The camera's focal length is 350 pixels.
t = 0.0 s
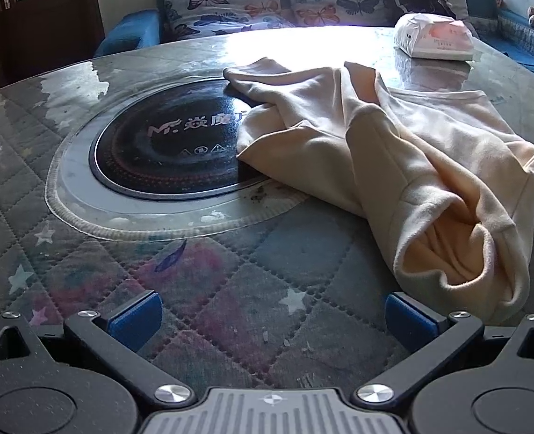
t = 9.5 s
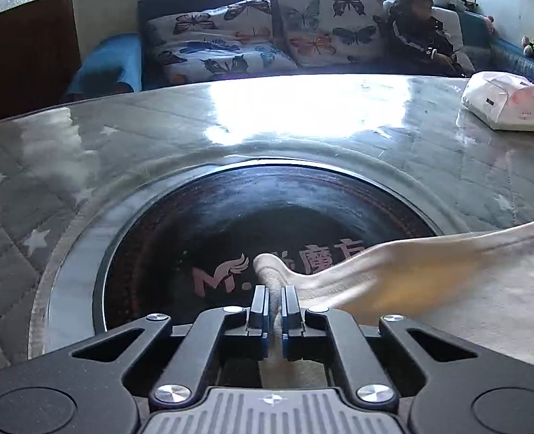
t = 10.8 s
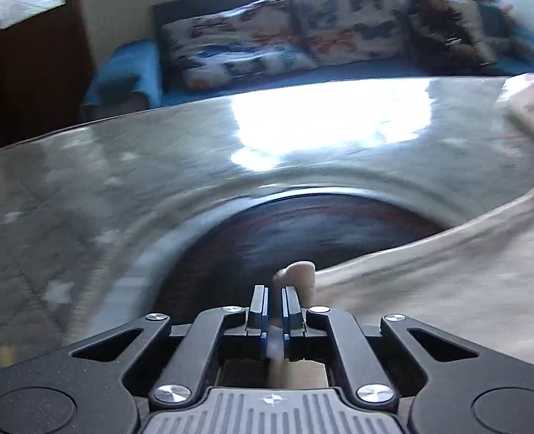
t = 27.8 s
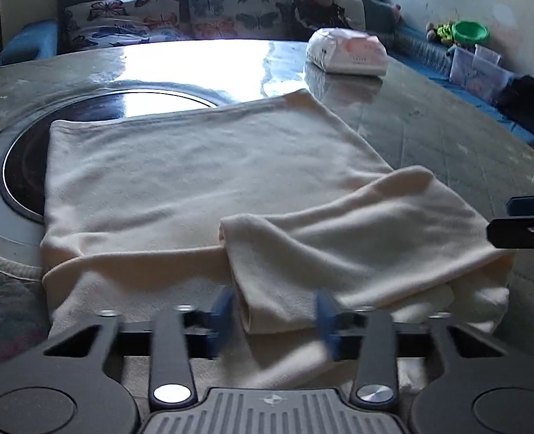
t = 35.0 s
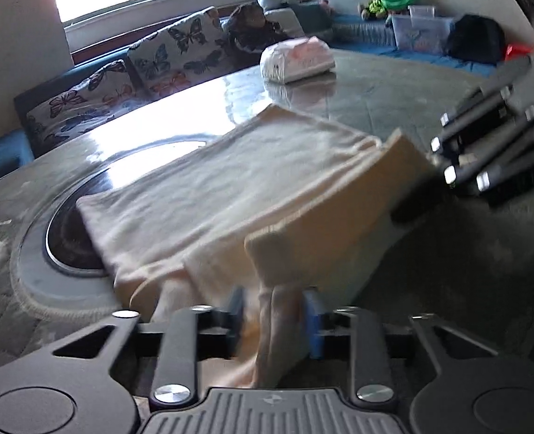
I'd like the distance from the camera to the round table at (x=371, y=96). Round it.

About 47 cm.

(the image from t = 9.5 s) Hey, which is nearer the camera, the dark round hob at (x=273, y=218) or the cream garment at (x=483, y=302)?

The cream garment.

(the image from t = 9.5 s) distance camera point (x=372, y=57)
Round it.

About 165 cm.

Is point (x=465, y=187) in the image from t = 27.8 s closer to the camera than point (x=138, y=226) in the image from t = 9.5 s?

No.

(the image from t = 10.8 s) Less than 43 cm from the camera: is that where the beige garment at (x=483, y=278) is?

Yes.

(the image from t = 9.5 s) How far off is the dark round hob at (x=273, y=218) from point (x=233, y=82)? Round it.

About 29 cm.

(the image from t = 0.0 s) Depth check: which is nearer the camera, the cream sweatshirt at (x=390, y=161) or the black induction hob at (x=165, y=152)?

The cream sweatshirt.

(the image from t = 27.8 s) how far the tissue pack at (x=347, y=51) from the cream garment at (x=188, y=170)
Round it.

About 38 cm.

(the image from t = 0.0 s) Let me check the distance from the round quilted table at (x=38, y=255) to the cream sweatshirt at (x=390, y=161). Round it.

About 26 cm.

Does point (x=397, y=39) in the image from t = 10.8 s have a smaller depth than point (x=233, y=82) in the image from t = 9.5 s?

No.

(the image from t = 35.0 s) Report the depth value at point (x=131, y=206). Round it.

About 33 cm.

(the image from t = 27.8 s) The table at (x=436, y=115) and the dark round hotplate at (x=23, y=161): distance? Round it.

About 53 cm.

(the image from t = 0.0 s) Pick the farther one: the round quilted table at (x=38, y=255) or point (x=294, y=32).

Point (x=294, y=32).

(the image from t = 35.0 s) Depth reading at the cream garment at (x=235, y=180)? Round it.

About 34 cm.

